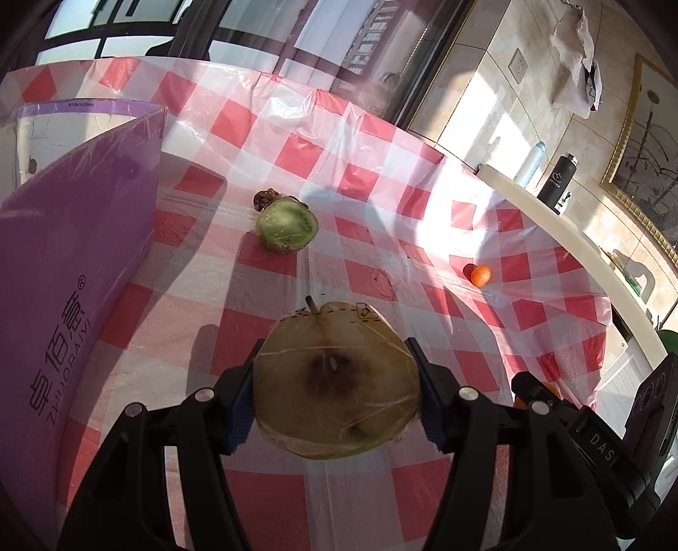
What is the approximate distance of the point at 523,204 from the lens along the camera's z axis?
1.742 feet

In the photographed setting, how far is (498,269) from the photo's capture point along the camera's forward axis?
0.427 m

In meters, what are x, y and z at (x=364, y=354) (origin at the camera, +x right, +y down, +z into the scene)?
(0.010, 0.028, 0.093)

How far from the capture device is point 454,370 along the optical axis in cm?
23.2

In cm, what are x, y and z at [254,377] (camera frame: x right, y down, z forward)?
(-3.1, 3.7, 8.9)

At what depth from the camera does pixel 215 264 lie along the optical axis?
8.20 inches

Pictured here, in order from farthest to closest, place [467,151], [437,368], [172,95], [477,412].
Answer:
[467,151] → [172,95] → [437,368] → [477,412]

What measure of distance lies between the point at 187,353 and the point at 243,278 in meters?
0.088

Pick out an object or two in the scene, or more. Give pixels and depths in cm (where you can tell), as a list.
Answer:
- small dark fruit [266, 198]
- small orange fruit [480, 274]: 41.2 cm
- red-and-white checked tablecloth [373, 237]: 38.7 cm
- purple box [72, 271]

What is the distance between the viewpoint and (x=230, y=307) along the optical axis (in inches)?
7.18

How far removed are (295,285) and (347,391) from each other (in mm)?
158

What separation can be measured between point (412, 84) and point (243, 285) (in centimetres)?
64.9

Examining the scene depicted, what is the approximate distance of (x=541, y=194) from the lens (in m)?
0.563

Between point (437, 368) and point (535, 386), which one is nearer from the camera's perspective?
point (437, 368)

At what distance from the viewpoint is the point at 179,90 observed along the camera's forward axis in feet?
0.796

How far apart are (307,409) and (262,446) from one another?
0.069m

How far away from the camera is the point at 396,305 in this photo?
0.275 metres

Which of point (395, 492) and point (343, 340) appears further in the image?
point (395, 492)
